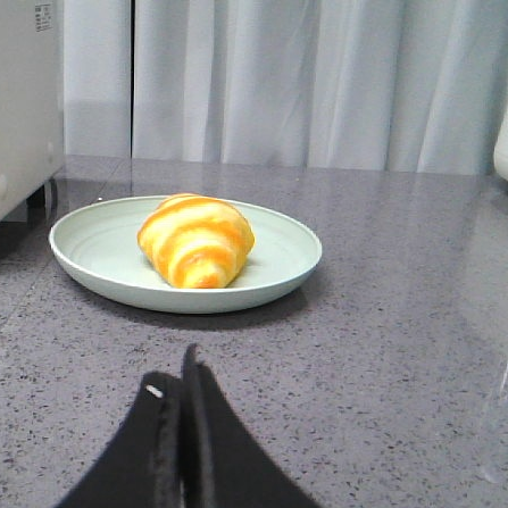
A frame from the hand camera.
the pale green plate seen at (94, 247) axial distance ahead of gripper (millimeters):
306
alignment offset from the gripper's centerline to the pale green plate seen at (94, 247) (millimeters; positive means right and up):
-58, -69
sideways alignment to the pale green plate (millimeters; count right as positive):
-58
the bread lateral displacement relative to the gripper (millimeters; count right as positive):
+16
